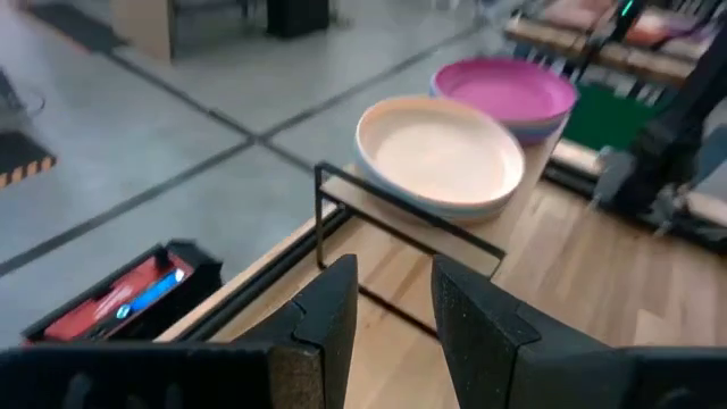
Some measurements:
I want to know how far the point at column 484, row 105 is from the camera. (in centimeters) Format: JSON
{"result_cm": 53.0}
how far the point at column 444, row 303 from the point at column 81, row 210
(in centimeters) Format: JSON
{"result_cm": 207.2}
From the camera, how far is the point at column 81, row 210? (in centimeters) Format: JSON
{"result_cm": 167.9}
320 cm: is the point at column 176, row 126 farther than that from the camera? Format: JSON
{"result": false}
